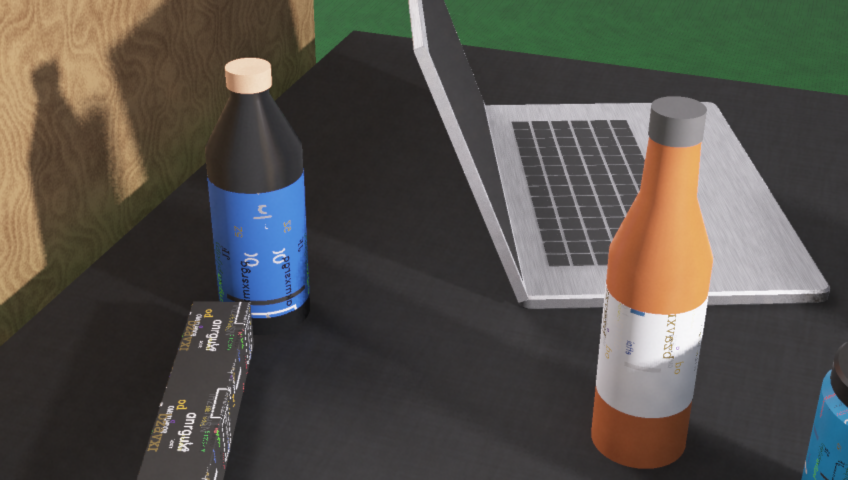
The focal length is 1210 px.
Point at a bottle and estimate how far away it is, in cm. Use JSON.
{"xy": [258, 203], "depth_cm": 81.5}
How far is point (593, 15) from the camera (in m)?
3.252
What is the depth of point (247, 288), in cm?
85.0
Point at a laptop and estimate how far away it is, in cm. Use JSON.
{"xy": [589, 183], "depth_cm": 104.8}
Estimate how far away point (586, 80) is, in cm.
127.7
